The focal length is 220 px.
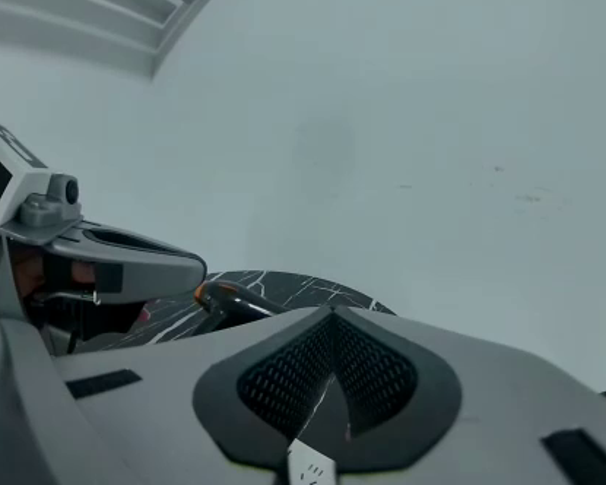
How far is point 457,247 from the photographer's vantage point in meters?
0.545

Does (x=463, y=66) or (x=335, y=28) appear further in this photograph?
(x=335, y=28)

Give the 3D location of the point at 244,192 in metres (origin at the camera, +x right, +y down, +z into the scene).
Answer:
(-0.214, -0.176, 0.778)

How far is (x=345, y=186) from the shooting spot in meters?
0.634

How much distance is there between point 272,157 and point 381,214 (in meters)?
0.408

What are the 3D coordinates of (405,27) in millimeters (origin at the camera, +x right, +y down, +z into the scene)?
(293, -648, 420)

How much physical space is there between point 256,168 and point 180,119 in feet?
1.638

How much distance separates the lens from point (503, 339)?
55.0cm

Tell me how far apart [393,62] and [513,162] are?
0.469 m

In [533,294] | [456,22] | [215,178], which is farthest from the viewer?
[215,178]

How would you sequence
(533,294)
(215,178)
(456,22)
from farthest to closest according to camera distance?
(215,178), (533,294), (456,22)

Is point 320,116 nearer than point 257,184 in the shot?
Yes

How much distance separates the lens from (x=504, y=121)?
15.49 inches

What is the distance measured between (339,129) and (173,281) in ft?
2.024

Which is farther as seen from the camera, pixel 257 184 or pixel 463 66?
pixel 257 184

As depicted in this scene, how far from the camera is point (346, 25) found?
488 millimetres

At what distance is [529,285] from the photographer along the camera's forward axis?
0.477 meters

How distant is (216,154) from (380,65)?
66.9 centimetres

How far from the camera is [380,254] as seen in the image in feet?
2.103

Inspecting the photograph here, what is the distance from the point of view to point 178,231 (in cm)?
96.1

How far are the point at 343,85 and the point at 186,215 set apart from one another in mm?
814

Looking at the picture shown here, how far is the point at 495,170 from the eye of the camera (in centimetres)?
44.4

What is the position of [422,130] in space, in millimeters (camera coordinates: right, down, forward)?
(334, -307, 502)
